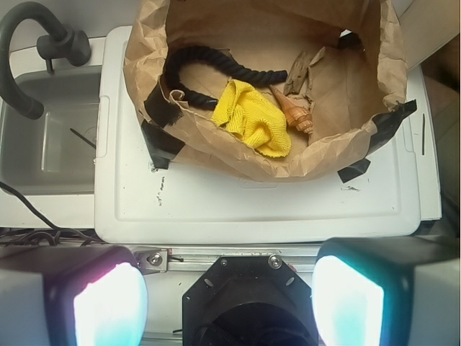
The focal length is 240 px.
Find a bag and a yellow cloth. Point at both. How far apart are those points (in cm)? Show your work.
Bag: pixel (356, 84), depth ≈ 28.7 cm
Yellow cloth: pixel (250, 117), depth ≈ 26.2 cm
Difference across the image ≈ 14.6 cm
Depth difference = 28.7 - 26.2 = 2.5 cm
Total distance = √(difference across the image² + depth difference²) = √(14.6² + 2.5²) = 14.8 cm
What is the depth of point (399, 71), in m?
0.190
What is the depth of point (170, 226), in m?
0.279
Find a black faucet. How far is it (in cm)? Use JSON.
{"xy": [66, 43], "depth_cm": 27.5}
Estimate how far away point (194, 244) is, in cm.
27.8
